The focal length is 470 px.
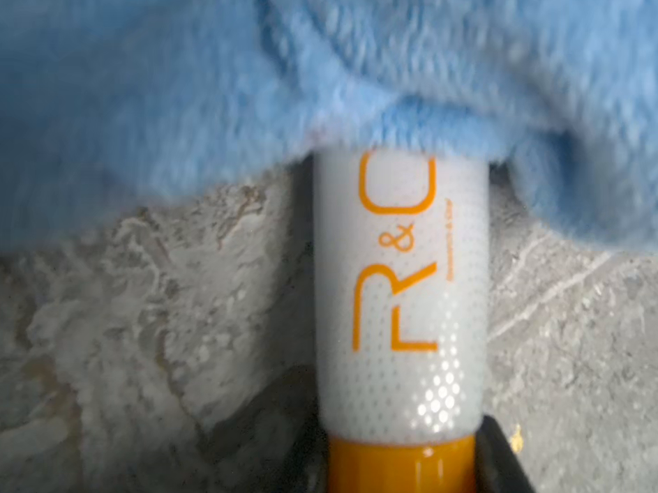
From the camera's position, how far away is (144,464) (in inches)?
4.11

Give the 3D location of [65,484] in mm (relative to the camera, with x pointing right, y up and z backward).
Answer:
(-48, -41, -104)

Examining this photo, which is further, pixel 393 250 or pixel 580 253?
pixel 580 253

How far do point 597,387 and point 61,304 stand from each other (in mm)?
119

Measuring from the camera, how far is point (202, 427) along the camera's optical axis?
0.105 m

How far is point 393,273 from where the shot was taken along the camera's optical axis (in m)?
0.083

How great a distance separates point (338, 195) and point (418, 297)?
0.075 ft

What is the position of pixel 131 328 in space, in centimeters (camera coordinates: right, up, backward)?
(-3.8, -1.5, -10.6)

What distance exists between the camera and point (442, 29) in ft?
0.207

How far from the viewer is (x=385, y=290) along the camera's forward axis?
8.3cm

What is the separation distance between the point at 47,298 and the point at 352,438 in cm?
6.6

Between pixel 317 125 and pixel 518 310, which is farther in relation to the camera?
pixel 518 310

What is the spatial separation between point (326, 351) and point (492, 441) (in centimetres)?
3.3

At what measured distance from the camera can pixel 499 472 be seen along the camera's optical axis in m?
0.078

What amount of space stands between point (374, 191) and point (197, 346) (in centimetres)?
4.9

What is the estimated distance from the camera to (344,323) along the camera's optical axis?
0.086 meters

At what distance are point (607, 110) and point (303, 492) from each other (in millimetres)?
71

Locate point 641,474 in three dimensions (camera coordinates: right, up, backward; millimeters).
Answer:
(75, -51, -107)

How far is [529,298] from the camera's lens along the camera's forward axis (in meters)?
0.109

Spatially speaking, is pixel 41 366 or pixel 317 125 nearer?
pixel 317 125

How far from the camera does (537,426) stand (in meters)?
0.107
